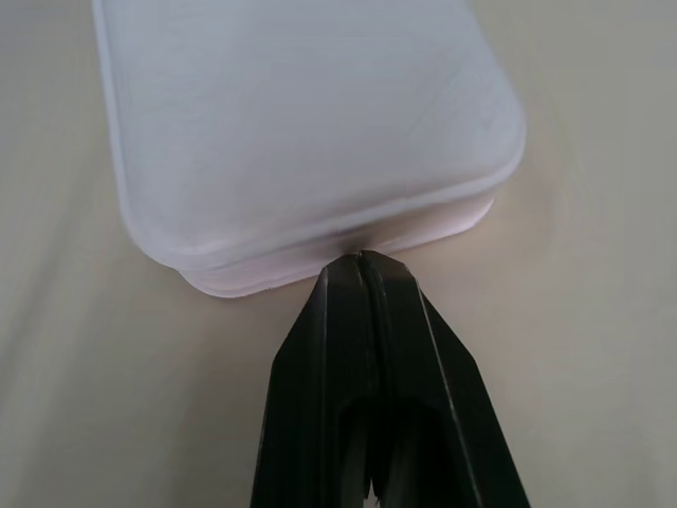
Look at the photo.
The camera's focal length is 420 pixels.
Does point (563, 209) lie farther from the camera than point (201, 258)? Write 1 for yes and 0 for no.
1

i need the depth for point (289, 145)
8.6 centimetres

What depth does the camera see point (205, 186) at?
8.4 centimetres

Find the depth of point (442, 243).
10.6 centimetres

